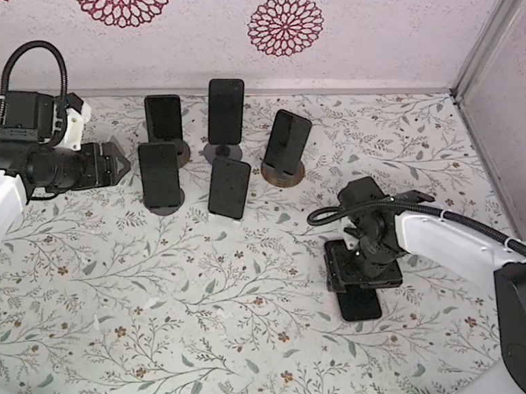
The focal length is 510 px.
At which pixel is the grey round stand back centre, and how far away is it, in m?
(230, 151), 1.121 m
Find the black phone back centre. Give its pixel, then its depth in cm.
(226, 102), 102.1 cm
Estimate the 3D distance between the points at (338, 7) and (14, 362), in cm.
94.1
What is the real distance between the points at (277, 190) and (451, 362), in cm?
42.8
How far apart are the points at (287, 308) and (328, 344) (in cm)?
8.9
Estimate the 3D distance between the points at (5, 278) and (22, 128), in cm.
41.8
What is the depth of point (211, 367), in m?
0.839
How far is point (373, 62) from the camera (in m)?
1.242
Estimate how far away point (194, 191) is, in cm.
105.9
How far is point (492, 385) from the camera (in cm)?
56.8
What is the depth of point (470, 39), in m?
1.176
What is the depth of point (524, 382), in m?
0.488
